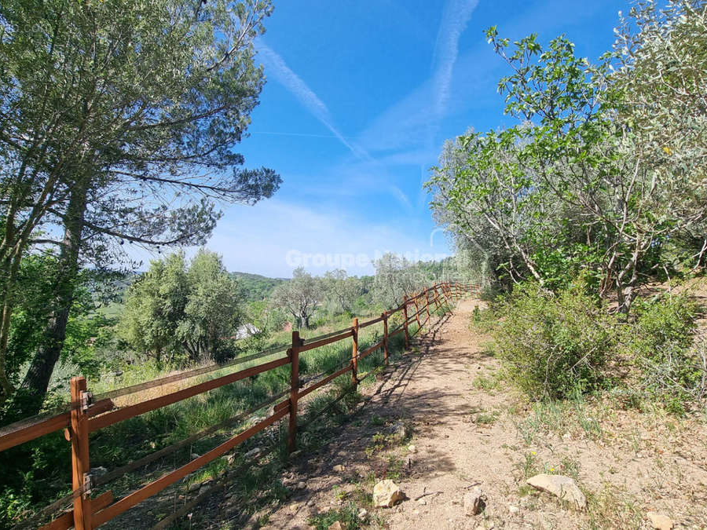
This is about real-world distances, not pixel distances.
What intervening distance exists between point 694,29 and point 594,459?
12.9ft

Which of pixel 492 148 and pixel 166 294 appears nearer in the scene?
pixel 492 148

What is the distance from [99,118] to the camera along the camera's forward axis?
4.24 meters

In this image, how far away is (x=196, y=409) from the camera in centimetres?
601

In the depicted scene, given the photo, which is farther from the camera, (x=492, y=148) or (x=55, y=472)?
(x=492, y=148)

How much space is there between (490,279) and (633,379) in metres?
10.5

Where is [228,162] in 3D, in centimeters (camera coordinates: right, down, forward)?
(-286, -241, 851)

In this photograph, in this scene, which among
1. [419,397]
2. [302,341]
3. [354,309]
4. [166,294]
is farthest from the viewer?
[354,309]

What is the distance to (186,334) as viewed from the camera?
18279mm

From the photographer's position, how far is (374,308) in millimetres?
29214

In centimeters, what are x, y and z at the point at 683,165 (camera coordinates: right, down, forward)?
(264, -79, 250)

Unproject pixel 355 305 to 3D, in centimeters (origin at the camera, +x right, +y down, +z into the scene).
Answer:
(56, 490, 4216)

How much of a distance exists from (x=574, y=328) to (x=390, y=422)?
275cm

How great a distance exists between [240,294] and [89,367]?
1494 cm

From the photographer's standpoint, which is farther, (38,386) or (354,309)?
(354,309)

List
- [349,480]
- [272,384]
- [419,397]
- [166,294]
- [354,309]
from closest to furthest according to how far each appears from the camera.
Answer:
1. [349,480]
2. [419,397]
3. [272,384]
4. [166,294]
5. [354,309]

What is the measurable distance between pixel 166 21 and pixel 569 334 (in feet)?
23.4

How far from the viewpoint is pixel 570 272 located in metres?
5.64

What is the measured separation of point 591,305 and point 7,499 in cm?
680

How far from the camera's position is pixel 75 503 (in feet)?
7.23

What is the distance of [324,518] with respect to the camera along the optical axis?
2.77m

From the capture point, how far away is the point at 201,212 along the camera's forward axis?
7.86 m

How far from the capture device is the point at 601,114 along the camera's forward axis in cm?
487
